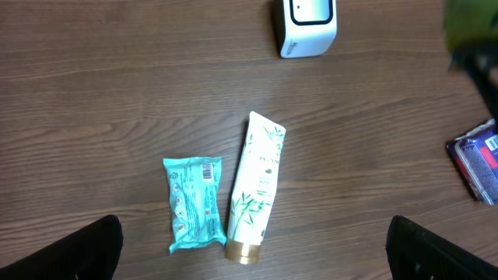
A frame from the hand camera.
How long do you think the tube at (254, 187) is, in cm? Somewhere around 20.3 centimeters.
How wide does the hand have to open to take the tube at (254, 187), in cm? Just about 6.1 centimeters.
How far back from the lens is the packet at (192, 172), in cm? It's about 36.7 centimeters away.
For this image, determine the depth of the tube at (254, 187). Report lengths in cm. Depth: 36.2 centimeters.
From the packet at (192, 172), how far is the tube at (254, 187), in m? That's roughly 0.093 meters.
